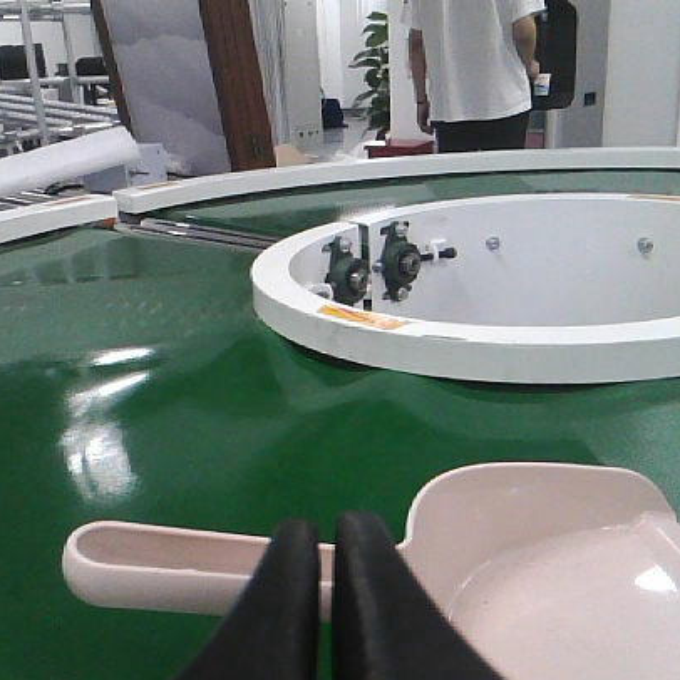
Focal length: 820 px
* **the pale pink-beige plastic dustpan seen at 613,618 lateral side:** right
